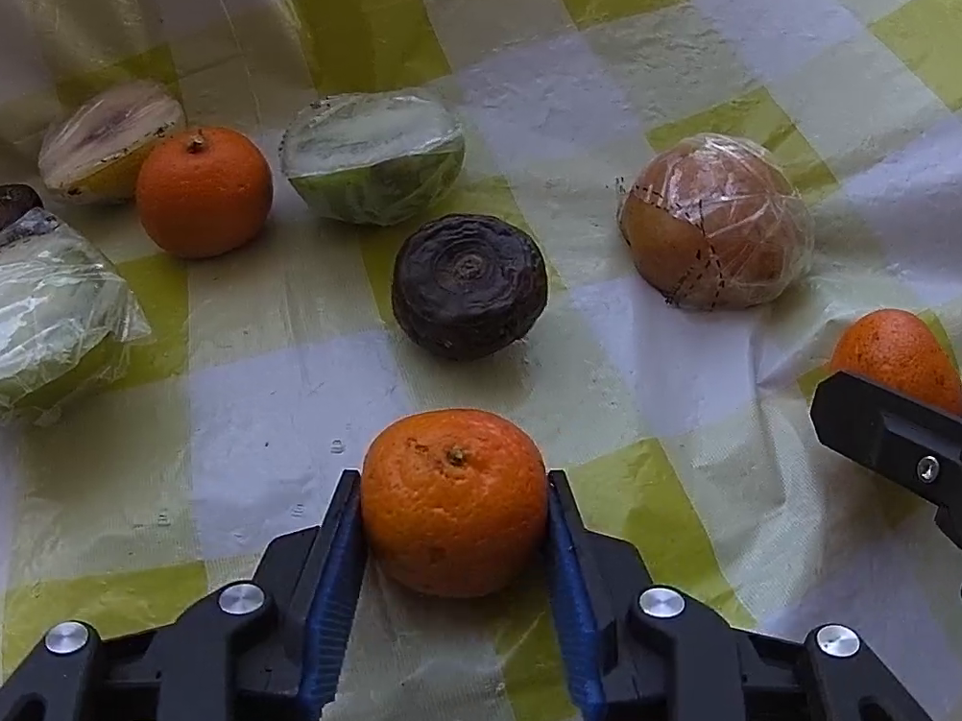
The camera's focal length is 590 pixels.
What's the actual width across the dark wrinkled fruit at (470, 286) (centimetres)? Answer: 4.0
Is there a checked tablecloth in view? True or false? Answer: true
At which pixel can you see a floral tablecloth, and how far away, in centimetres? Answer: floral tablecloth not found
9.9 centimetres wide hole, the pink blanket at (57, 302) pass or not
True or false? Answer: pink blanket not visible
